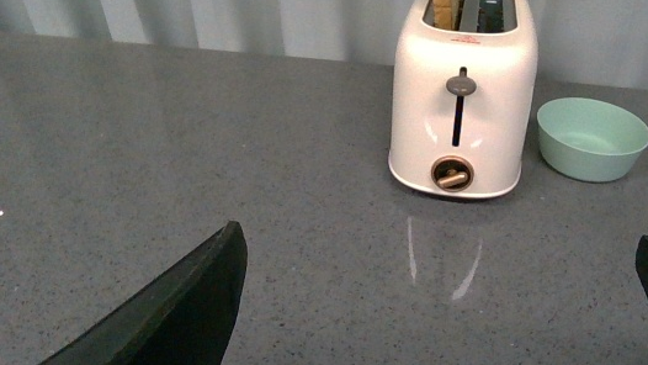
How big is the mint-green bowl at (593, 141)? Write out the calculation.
Real size ≈ 11.0 cm
Opposite edges: (539, 135), (647, 145)
Size in the image = √((647 - 539)² + (145 - 135)²) = 108 px
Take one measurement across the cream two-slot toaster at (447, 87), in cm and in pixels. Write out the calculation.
Real size ≈ 11.9 cm
Opposite edges: (395, 82), (531, 97)
Size in the image = √((531 - 395)² + (97 - 82)²) = 137 px
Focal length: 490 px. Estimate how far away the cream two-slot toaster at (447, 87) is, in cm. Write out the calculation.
Depth = focal length × real size / size in the image = 490 × 11.9 / 137 = 42.6 cm
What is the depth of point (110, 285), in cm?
39.1
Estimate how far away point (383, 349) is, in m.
0.35
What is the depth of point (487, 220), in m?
0.46
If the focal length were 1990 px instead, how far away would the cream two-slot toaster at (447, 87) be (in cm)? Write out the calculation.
Depth = focal length × real size / size in the image = 1990 × 11.9 / 137 = 172.9 cm
